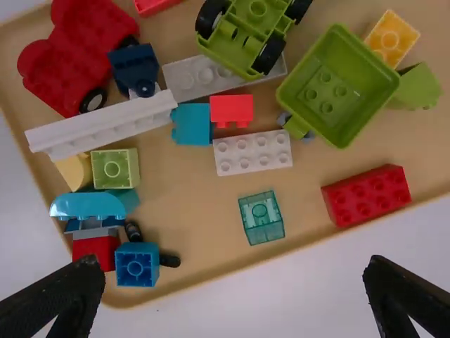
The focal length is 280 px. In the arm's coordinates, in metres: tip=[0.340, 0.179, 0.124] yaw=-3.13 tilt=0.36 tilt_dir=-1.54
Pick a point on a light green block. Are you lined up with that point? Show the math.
Light green block: pixel (114, 167)
Spot straight below the gripper: (233, 194)
Gap right in the image ≈ -0.095 m
Gap up in the image ≈ 0.025 m
Image right, in the arm's axes = (cos(yaw), sin(yaw)) = (cos(-3.13), sin(-3.13)) = (-1.000, -0.012)
Image up, in the arm's axes = (-sin(yaw), cos(yaw)) = (0.012, -1.000)
Move = gap right × image right + gap up × image up = -0.095 × (-1.000, -0.012) + 0.025 × (0.012, -1.000) = (0.095, -0.024) m
Goal = tip + move = (0.340, 0.179) + (0.095, -0.024) = (0.435, 0.155) m
Length of the move = √(0.095² + (-0.024)²) = 0.098 m
Lined up (within 0.02 m)? 0.098 ≥ 0.02, so no
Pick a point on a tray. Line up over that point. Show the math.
Tray: pixel (188, 214)
Spot straight below the gripper: (233, 194)
Gap right in the image ≈ -0.040 m
Gap up in the image ≈ -0.020 m
Image right, in the arm's axes = (cos(yaw), sin(yaw)) = (cos(-3.13), sin(-3.13)) = (-1.000, -0.012)
Image up, in the arm's axes = (-sin(yaw), cos(yaw)) = (0.012, -1.000)
Move = gap right × image right + gap up × image up = -0.040 × (-1.000, -0.012) + (-0.020) × (0.012, -1.000) = (0.040, 0.020) m
Goal = tip + move = (0.340, 0.179) + (0.040, 0.020) = (0.380, 0.199) m
Length of the move = √(0.040² + 0.020²) = 0.045 m
Lined up to begin with (within 0.02 m)? 0.045 ≥ 0.02, so no
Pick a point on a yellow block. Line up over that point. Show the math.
Yellow block: pixel (392, 36)
Spot straight below the gripper: (233, 194)
Gap right in the image ≈ 0.119 m
Gap up in the image ≈ 0.123 m
Image right, in the arm's axes = (cos(yaw), sin(yaw)) = (cos(-3.13), sin(-3.13)) = (-1.000, -0.012)
Image up, in the arm's axes = (-sin(yaw), cos(yaw)) = (0.012, -1.000)
Move = gap right × image right + gap up × image up = 0.119 × (-1.000, -0.012) + 0.123 × (0.012, -1.000) = (-0.118, -0.124) m
Goal = tip + move = (0.340, 0.179) + (-0.118, -0.124) = (0.222, 0.055) m
Length of the move = √((-0.118)² + (-0.124)²) = 0.171 m
Lined up to begin with (within 0.02 m)? 0.171 ≥ 0.02, so no
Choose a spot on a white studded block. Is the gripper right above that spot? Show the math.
White studded block: pixel (258, 151)
Spot straight below the gripper: (233, 194)
Gap right in the image ≈ 0.021 m
Gap up in the image ≈ 0.037 m
Image right, in the arm's axes = (cos(yaw), sin(yaw)) = (cos(-3.13), sin(-3.13)) = (-1.000, -0.012)
Image up, in the arm's axes = (-sin(yaw), cos(yaw)) = (0.012, -1.000)
Move = gap right × image right + gap up × image up = 0.021 × (-1.000, -0.012) + 0.037 × (0.012, -1.000) = (-0.021, -0.037) m
Goal = tip + move = (0.340, 0.179) + (-0.021, -0.037) = (0.319, 0.142) m
Length of the move = √((-0.021)² + (-0.037)²) = 0.043 m
Lined up (within 0.02 m)? 0.043 ≥ 0.02, so no
